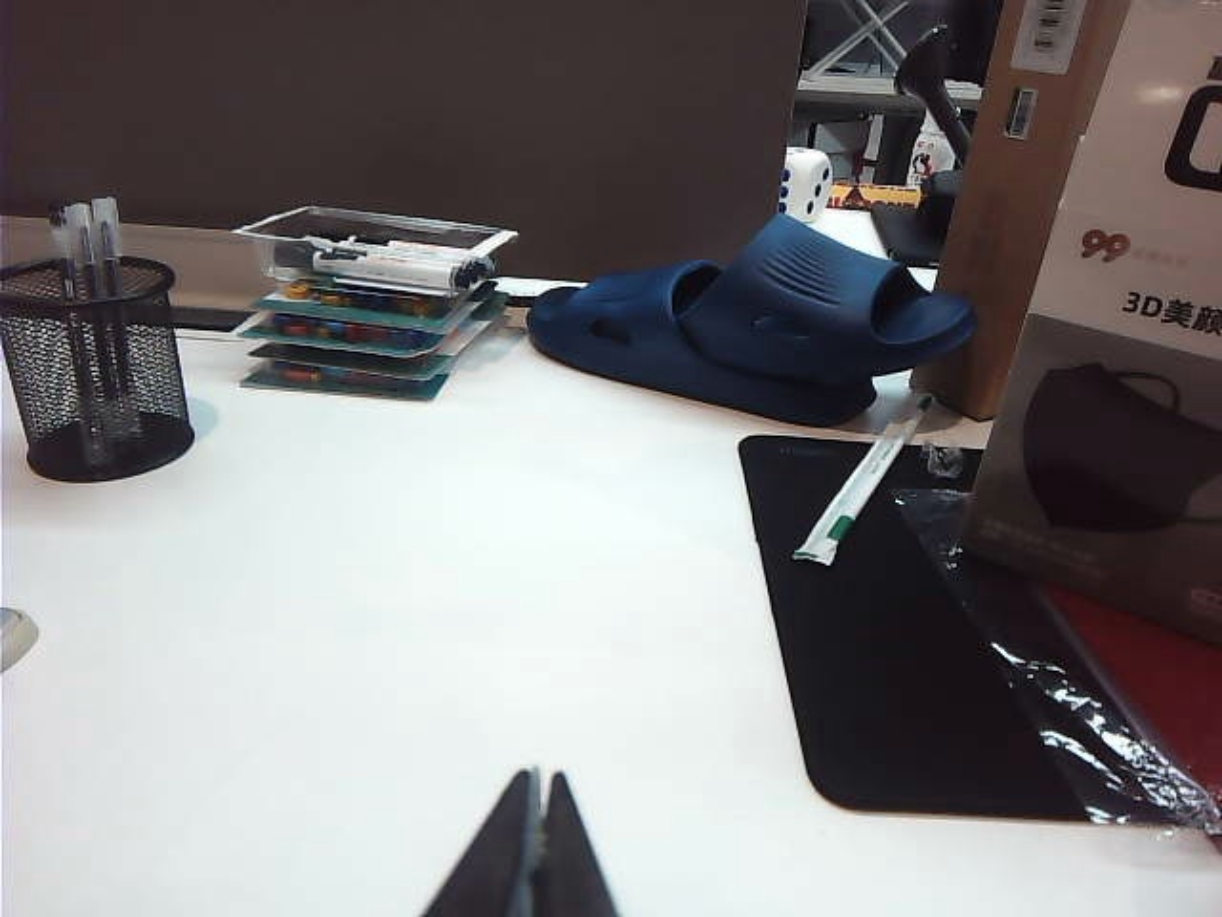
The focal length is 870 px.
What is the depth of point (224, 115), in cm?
71.6
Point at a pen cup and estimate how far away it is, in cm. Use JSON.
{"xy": [92, 367], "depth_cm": 44.1}
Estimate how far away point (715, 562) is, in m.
0.424
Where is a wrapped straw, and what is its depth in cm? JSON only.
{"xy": [862, 480], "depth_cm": 48.5}
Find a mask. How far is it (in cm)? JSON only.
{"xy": [1125, 363], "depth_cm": 35.4}
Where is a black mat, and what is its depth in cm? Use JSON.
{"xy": [869, 631], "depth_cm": 37.8}
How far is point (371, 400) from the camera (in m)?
0.573
